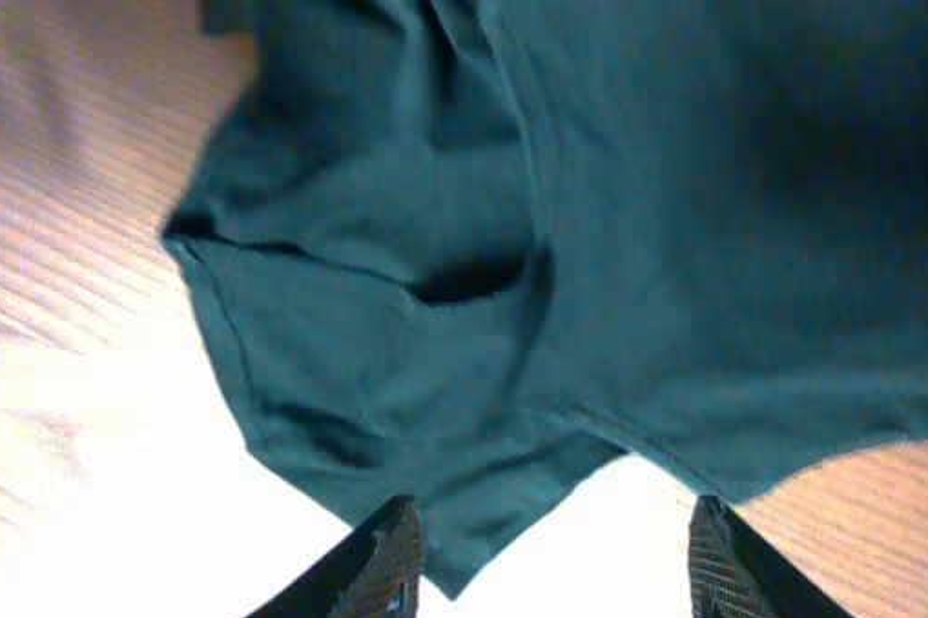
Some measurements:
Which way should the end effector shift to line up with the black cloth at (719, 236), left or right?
Right.
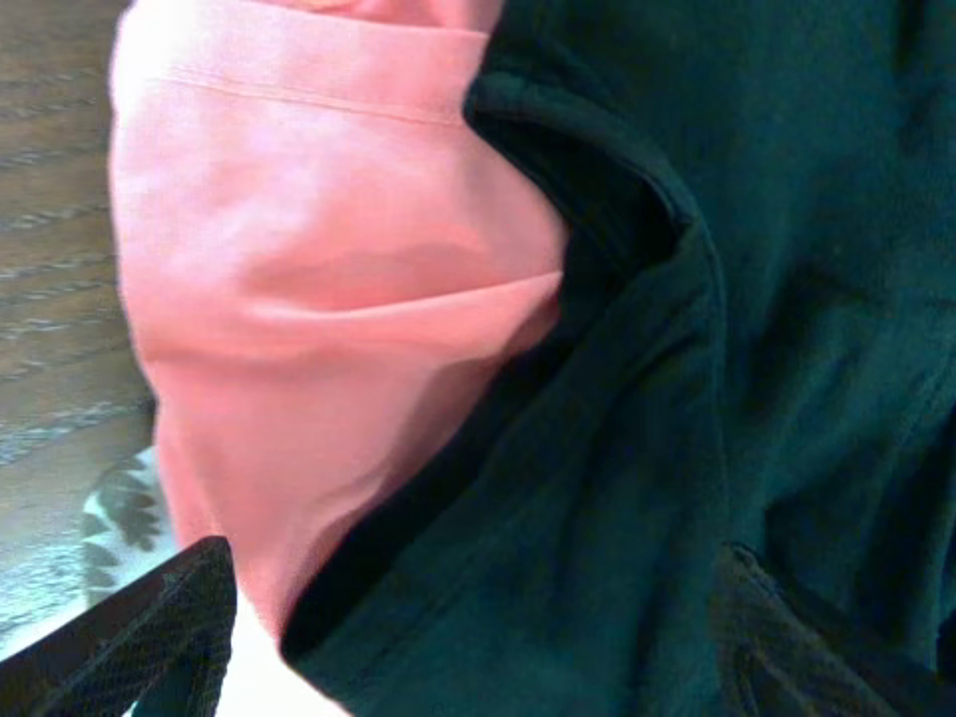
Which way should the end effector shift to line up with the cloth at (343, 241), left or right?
Left.
